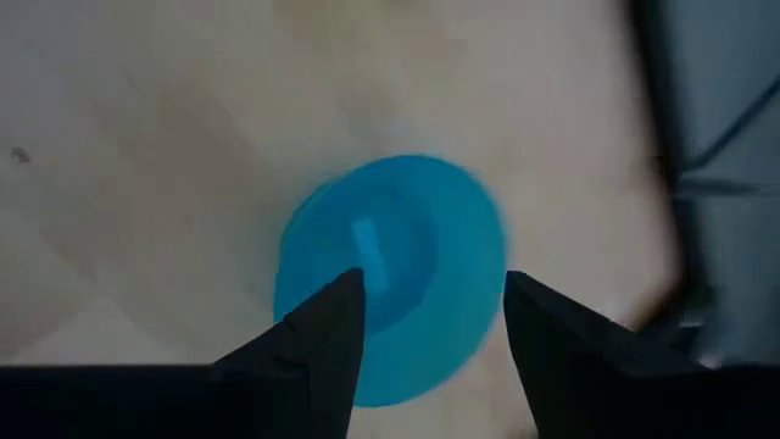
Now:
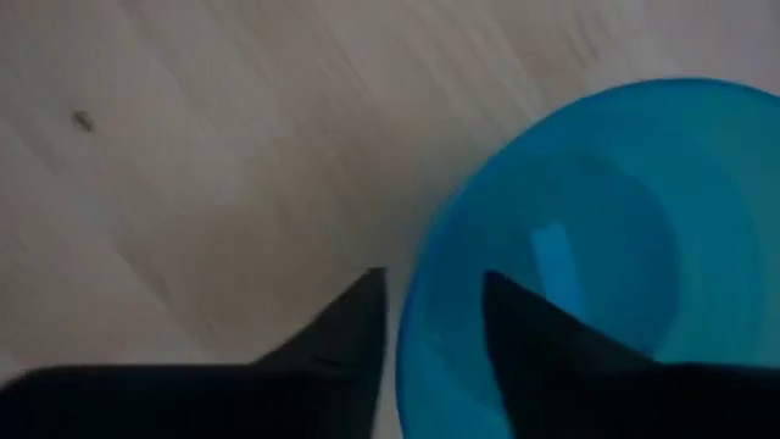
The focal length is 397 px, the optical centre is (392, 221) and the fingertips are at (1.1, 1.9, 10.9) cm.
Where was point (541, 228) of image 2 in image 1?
[360, 221]
